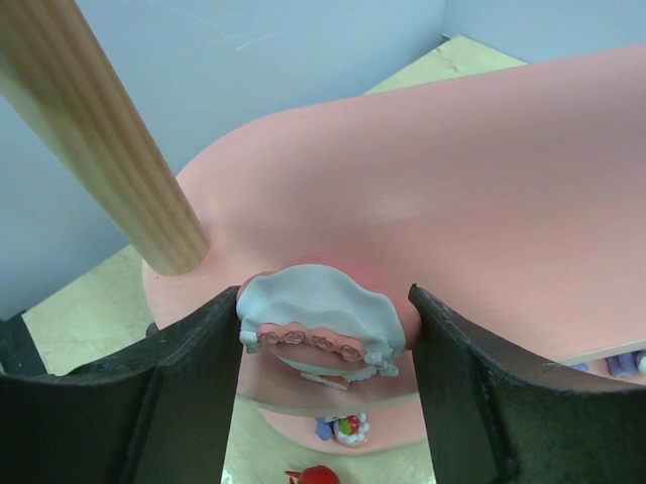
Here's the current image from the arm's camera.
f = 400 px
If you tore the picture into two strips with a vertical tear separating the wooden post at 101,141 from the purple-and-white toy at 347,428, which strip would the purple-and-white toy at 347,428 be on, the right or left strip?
right
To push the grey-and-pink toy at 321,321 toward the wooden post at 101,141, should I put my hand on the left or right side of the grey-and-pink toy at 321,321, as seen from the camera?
right
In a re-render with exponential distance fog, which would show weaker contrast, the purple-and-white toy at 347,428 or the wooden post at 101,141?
the purple-and-white toy
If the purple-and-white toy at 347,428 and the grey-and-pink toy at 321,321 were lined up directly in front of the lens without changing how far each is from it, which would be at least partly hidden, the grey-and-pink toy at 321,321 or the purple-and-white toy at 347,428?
the purple-and-white toy
